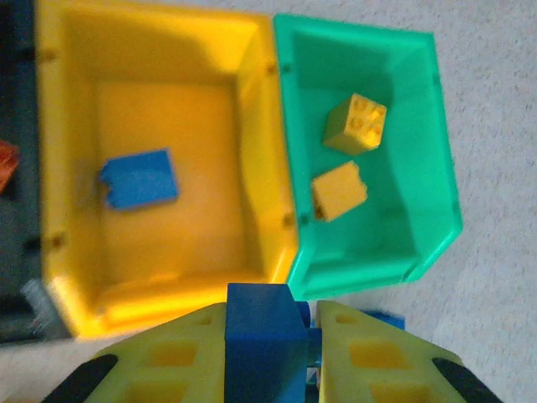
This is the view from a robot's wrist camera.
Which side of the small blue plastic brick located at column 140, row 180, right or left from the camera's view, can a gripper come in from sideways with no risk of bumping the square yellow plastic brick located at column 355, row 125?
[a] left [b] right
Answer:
[a]
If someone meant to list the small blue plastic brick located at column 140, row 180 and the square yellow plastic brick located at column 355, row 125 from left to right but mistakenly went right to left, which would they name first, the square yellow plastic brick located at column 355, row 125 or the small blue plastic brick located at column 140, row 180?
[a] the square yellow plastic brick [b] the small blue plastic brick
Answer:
[a]
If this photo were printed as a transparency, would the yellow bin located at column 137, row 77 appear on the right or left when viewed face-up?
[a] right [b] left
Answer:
[b]
